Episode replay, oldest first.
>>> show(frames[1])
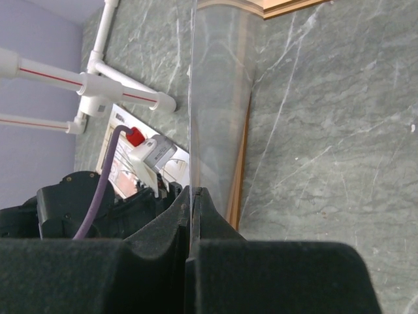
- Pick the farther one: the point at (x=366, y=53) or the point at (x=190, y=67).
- The point at (x=190, y=67).
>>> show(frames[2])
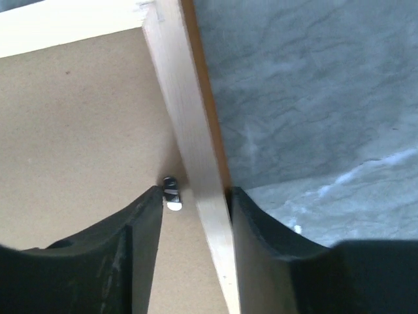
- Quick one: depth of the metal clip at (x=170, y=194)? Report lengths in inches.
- 6.1 inches.
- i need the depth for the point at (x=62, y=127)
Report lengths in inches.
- 5.7 inches.
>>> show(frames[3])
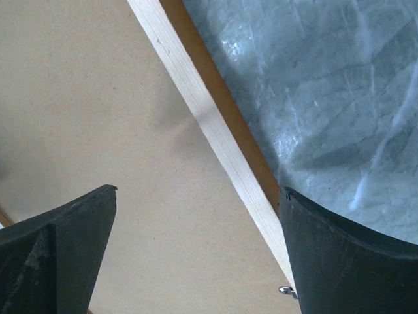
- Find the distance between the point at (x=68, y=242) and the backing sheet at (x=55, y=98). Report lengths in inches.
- 5.7 inches.
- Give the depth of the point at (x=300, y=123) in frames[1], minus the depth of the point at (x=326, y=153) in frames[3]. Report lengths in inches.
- 8.8 inches.
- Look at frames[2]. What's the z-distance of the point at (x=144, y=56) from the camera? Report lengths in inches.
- 4.6 inches.
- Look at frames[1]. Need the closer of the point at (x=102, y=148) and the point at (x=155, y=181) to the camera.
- The point at (x=155, y=181).
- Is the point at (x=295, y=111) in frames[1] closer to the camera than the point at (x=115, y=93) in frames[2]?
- No.
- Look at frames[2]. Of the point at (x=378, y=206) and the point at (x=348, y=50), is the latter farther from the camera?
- No.
